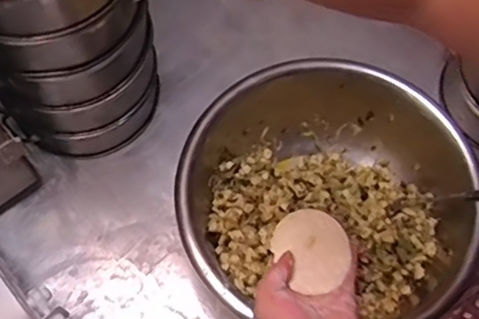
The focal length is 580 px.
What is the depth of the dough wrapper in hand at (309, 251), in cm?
54.2
